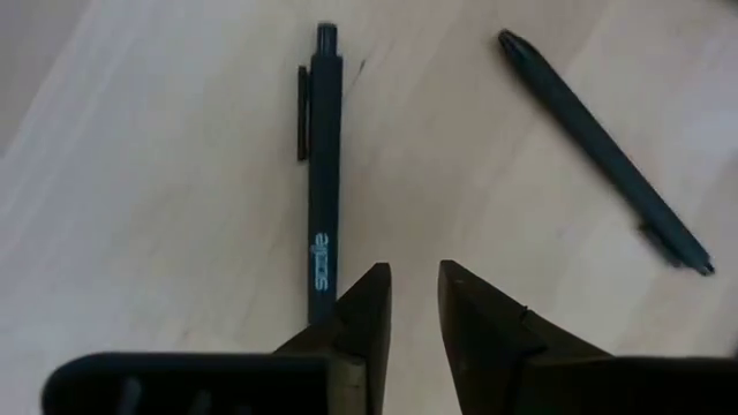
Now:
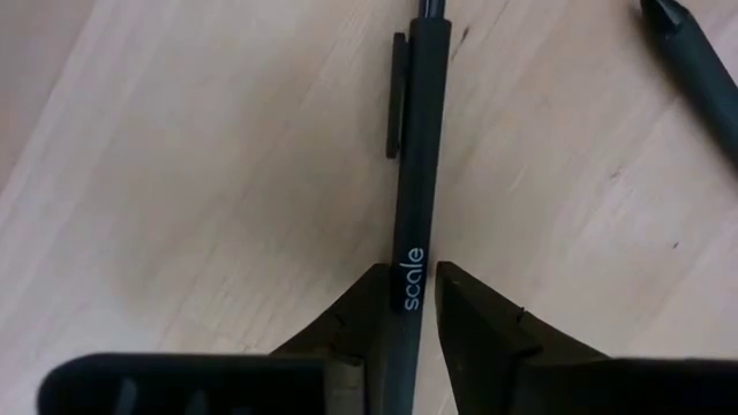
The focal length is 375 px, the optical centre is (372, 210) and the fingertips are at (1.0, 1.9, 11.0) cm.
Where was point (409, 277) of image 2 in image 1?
[317, 259]
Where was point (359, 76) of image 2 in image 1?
[277, 99]
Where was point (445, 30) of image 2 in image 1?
[338, 65]
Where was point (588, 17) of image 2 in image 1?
[464, 51]
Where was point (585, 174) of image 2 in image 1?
[474, 174]
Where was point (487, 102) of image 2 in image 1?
[384, 115]
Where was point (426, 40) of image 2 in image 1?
[321, 73]
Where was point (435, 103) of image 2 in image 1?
[332, 122]
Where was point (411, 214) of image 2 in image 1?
[320, 208]
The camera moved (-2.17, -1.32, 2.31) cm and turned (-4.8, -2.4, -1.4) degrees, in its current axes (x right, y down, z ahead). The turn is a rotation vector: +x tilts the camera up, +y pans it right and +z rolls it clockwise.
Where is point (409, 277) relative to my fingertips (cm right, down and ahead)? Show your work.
Match in image 1: (317, 259)
Lens distortion: small
Without the rotation = (317, 259) rotated by (4.8, 2.4, 1.4) degrees = (333, 226)
Parallax in x = 333 - 409 = -76 px
Pixels from centre = 333 - 372 = -39 px
Depth = (focal length * move right - pixels from centre * move ahead) / parallax = (375 * (-2.17) - (-39) * 2.31) / (-76) = (-813.75 - (-90.09)) / (-76) = -723.66 / (-76) = 9.5 cm
Right of the camera = (x - centre x) * depth / focal length = (409 - 372) * 9.5 / 375 = 0.9 cm
Down from the camera = (y - centre y) * depth / focal length = (277 - 210) * 9.5 / 375 = 1.7 cm
Offset = (right, down, depth) - fingertips = (0.9, 1.7, 9.5) - (1.0, 1.9, 11.0) = (-0.1, -0.2, -1.5) cm
Between the fingers? yes
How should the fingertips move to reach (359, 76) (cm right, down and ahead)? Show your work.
Match in image 1: (277, 99)
Lens distortion: small
Without the rotation = (277, 99) rotated by (4.8, 2.4, 1.4) degrees = (294, 63)
Parallax in x = 294 - 359 = -65 px
Pixels from centre = 294 - 372 = -78 px
Depth = (focal length * move right - pixels from centre * move ahead) / parallax = (375 * (-2.17) - (-78) * 2.31) / (-65) = (-813.75 - (-180.18)) / (-65) = -633.57 / (-65) = 9.7 cm
Right of the camera = (x - centre x) * depth / focal length = (359 - 372) * 9.7 / 375 = -0.3 cm
Down from the camera = (y - centre y) * depth / focal length = (76 - 210) * 9.7 / 375 = -3.5 cm
Offset = (right, down, depth) - fingertips = (-0.3, -3.5, 9.7) - (1.0, 1.9, 11.0) = (-1.3, -5.4, -1.3) cm
Between the fingers? no
